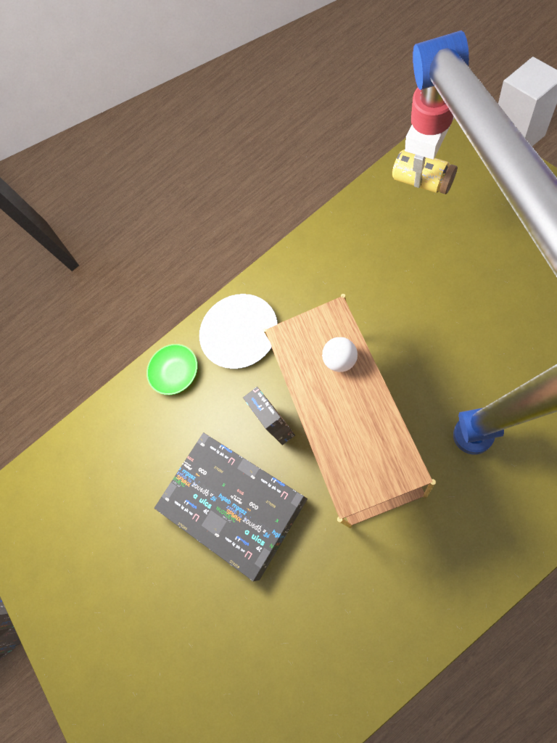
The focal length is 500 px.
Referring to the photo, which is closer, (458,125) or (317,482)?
(317,482)

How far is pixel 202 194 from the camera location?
8.683ft

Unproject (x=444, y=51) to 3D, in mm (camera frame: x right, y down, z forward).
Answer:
(245, -472, 746)

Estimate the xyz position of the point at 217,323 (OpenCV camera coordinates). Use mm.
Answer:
(-164, -127, 1349)

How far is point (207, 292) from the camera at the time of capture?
243.6 centimetres

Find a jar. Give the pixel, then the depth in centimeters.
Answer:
[431,173], 101.2 centimeters

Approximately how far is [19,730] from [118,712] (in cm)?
126.2

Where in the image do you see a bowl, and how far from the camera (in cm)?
(172, 369), 133.6 cm

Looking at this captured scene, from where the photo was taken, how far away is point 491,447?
1.107m

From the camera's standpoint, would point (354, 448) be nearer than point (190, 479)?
Yes

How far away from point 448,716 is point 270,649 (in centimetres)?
101.3

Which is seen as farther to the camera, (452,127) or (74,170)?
(74,170)

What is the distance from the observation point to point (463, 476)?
1099mm

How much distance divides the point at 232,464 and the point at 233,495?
0.070m

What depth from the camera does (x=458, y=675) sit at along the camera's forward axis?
5.610ft

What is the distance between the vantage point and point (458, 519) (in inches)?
42.24

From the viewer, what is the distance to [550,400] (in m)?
0.558

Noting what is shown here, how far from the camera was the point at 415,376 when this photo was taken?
1195mm

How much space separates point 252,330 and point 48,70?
7.755 feet
